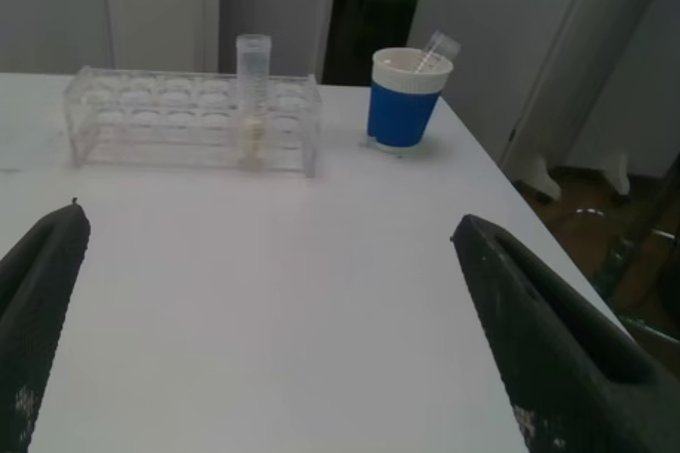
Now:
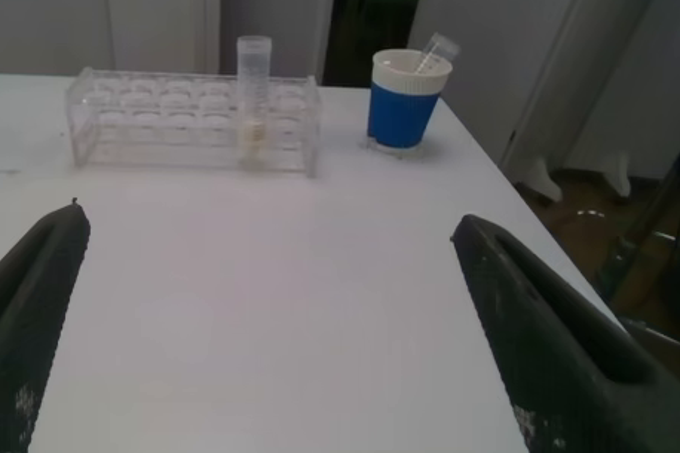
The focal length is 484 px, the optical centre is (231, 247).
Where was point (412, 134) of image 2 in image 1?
[412, 133]
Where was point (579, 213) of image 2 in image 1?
[578, 211]
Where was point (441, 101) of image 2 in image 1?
[442, 100]
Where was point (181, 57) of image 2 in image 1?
[180, 55]
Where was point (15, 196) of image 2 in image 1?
[13, 196]
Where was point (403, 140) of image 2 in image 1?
[403, 139]
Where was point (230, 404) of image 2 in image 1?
[230, 405]
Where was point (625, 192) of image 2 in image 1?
[624, 190]
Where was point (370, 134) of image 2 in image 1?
[370, 133]
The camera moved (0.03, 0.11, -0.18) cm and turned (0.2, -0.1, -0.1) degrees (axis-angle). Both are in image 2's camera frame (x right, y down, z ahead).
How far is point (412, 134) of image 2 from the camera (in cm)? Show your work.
In image 1: (412, 133)
Lens distortion: small
Corrected for the turn = (412, 133) rotated by (-0.2, 0.1, 0.1) degrees = (413, 135)
Shift in x = 413 - 412 = 1 px, too small to triangulate
Depth ≈ 50.7 cm
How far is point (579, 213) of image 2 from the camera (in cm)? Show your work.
In image 1: (578, 211)
Lens distortion: small
Corrected for the turn = (578, 211) rotated by (-0.2, 0.1, 0.1) degrees = (579, 213)
Shift in x = 579 - 579 = 0 px, too small to triangulate
Depth ≈ 168.2 cm
